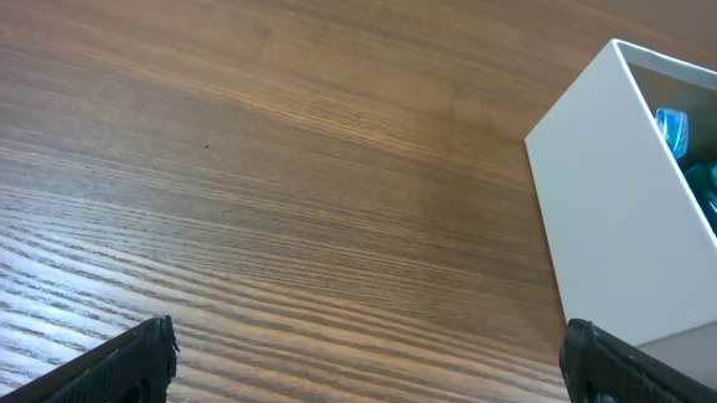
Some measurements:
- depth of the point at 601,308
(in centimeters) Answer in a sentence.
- From the look of it, the point at 601,308 is 22.0 cm from the camera.
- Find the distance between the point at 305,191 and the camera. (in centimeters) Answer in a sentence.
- The point at 305,191 appears at a camera distance of 25.4 cm.
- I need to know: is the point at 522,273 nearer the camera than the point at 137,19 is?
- yes
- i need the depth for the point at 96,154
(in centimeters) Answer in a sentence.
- The z-distance from the camera to the point at 96,154 is 23.2 cm.
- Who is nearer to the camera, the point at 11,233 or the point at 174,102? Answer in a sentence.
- Of the point at 11,233 and the point at 174,102, nearest the camera position is the point at 11,233.
